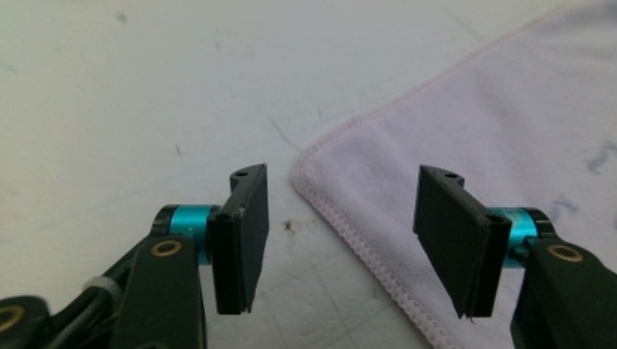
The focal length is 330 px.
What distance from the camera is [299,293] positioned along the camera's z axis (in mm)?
111

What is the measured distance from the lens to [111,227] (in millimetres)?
117

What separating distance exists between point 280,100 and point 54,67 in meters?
0.109

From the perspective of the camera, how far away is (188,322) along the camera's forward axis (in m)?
0.049

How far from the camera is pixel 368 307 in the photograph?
111mm

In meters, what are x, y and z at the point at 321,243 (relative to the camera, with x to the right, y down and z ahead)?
(0.005, 0.026, 0.121)

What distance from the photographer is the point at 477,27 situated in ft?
0.691

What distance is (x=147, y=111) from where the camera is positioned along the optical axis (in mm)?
147

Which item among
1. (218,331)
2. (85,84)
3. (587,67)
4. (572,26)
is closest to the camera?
(218,331)

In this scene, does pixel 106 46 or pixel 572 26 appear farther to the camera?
pixel 572 26

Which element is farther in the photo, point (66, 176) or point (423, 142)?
point (423, 142)

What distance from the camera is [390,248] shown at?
0.403 ft

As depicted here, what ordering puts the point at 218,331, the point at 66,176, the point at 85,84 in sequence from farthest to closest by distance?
the point at 85,84 > the point at 66,176 > the point at 218,331

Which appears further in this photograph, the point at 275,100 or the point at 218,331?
the point at 275,100

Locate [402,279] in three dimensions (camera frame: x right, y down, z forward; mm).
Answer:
(34, 38, 117)

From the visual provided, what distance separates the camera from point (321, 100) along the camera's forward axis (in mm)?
161

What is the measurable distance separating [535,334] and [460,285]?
0.054 feet

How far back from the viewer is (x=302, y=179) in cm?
13.5

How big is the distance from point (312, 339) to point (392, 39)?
16.9cm

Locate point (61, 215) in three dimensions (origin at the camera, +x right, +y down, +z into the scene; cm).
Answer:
(-8.9, 1.5, 11.7)

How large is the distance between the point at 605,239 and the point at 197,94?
7.50 inches

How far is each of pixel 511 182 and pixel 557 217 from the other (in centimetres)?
2.3

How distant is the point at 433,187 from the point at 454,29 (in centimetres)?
16.3
